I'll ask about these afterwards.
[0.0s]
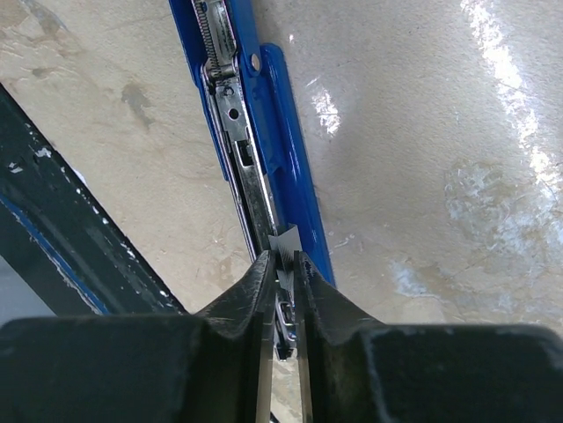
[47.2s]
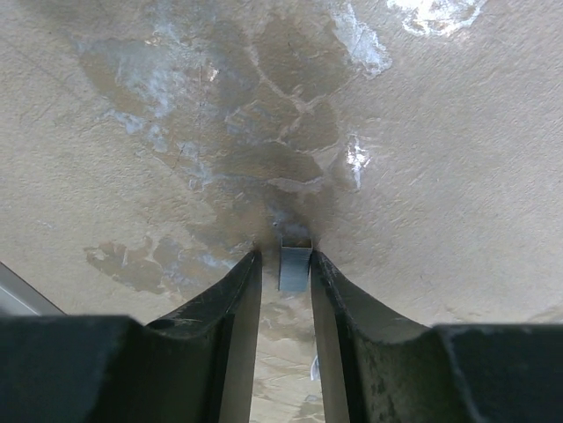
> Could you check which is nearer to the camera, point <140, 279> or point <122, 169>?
Point <122, 169>.
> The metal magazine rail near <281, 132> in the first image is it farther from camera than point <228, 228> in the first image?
No.
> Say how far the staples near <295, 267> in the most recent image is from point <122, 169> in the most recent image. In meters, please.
0.078 meters.
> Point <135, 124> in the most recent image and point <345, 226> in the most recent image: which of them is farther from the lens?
Point <345, 226> in the most recent image.
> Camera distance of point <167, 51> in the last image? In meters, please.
0.100 meters.
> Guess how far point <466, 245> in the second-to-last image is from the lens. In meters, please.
0.153 meters.
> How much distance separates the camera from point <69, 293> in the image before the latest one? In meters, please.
0.249 meters.
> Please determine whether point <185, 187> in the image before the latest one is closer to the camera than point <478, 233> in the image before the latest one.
No.
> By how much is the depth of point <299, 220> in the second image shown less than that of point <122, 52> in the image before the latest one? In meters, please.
0.024 meters.
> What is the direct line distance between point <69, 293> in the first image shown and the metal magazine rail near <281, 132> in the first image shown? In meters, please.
0.210 meters.
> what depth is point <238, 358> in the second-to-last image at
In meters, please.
0.051 meters.
